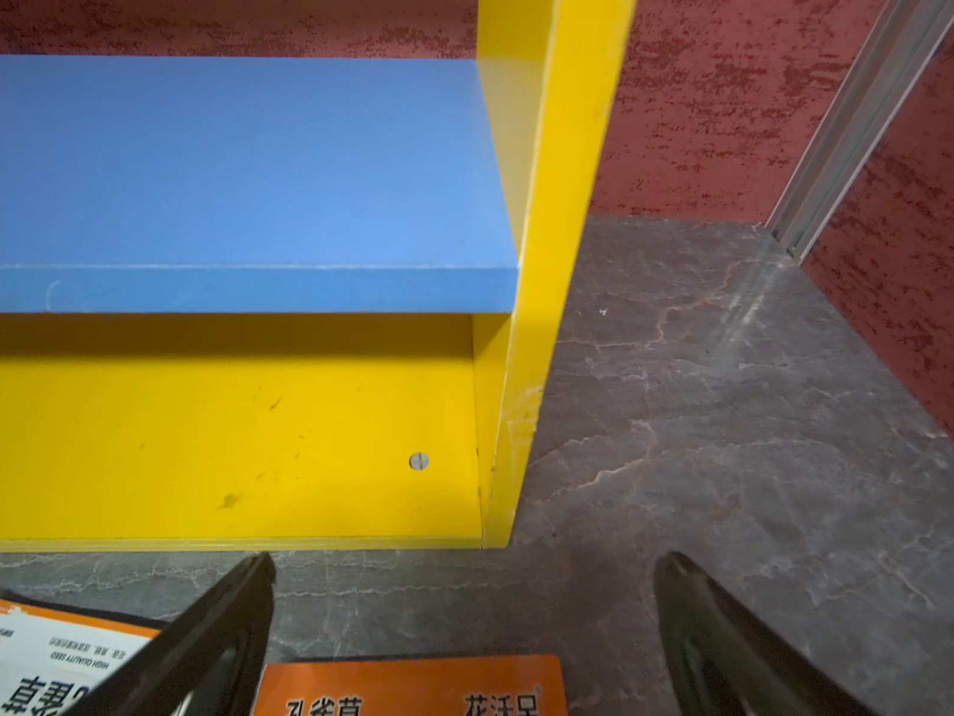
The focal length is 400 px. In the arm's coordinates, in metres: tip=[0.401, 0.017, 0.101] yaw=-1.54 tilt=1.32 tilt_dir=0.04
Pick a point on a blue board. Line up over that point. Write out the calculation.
Blue board: pixel (101, 185)
Where the gripper would land: (460, 676)
Error right in the image ~ -0.103 m
Error up in the image ~ 0.075 m
Image right, in the arm's axes = (cos(yaw), sin(yaw)) = (cos(-1.54), sin(-1.54)) = (0.031, -1.000)
Image up, in the arm's axes = (-sin(yaw), cos(yaw)) = (1.000, 0.031)
Move = error right * image right + error up * image up = -0.103 * (0.031, -1.000) + 0.075 * (1.000, 0.031) = (0.072, 0.105) m
Goal = tip + move = (0.401, 0.017) + (0.072, 0.105) = (0.473, 0.122) m
Distance to move = sqrt(0.072**2 + 0.105**2) = 0.127 m
Lined up before the move (within 0.02 m)? 0.127 >= 0.02, so no
